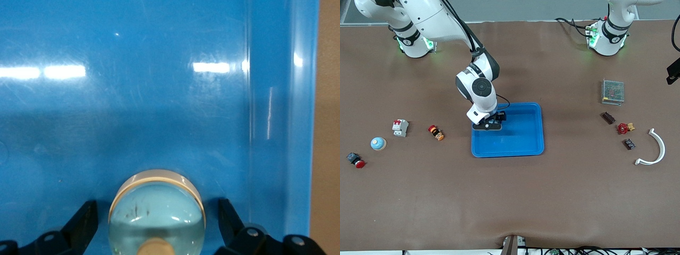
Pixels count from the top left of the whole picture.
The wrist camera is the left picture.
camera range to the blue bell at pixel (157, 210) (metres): 0.112
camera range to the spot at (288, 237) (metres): 0.099
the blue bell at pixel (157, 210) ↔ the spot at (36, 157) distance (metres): 0.093
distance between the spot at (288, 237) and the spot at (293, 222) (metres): 0.023
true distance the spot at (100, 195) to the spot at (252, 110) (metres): 0.119
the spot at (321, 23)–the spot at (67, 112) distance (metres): 0.176
